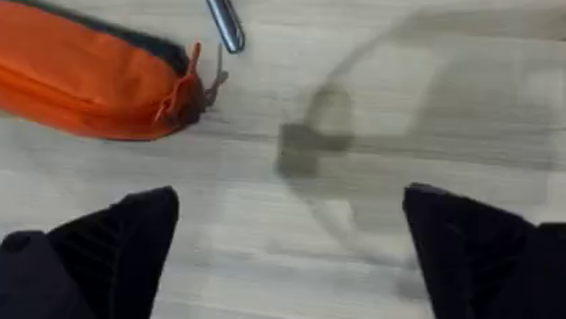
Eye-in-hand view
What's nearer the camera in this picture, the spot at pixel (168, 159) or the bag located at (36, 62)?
The bag located at (36, 62).

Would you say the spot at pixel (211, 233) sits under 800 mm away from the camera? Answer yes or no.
Yes.

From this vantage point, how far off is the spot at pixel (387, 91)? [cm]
Approx. 36.9 cm.

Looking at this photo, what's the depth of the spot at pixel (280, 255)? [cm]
Approx. 40.6 cm.

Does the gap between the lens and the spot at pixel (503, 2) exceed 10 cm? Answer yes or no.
Yes.

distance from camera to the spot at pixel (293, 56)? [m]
Approx. 0.377 m.

